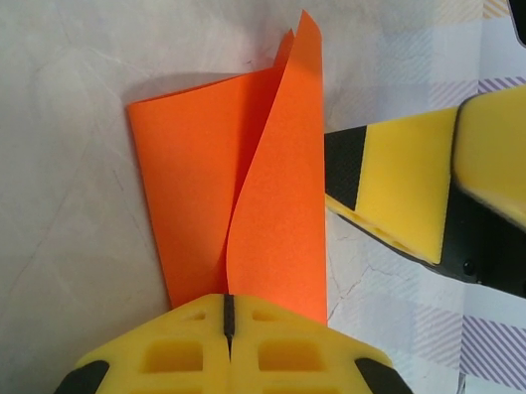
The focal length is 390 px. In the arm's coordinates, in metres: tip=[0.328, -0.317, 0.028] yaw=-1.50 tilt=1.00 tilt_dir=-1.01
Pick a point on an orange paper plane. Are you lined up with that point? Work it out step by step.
Orange paper plane: pixel (243, 199)
Where the gripper would land if it went straight down: (203, 309)
Offset right in the picture ≈ 0.008 m
Offset up in the picture ≈ 0.027 m
Picture right, in the arm's axes = (cos(yaw), sin(yaw)) = (cos(-1.50), sin(-1.50)) = (0.071, -0.997)
Picture up, in the arm's axes = (-sin(yaw), cos(yaw)) = (0.997, 0.071)
Move = offset right × picture right + offset up × picture up = 0.008 × (0.071, -0.997) + 0.027 × (0.997, 0.071) = (0.027, -0.006) m
Target = tip + move = (0.328, -0.317) + (0.027, -0.006) = (0.355, -0.323) m
Length of the move = √(0.027² + (-0.006)²) = 0.028 m
Lined up (within 0.02 m)? 0.028 ≥ 0.02, so no
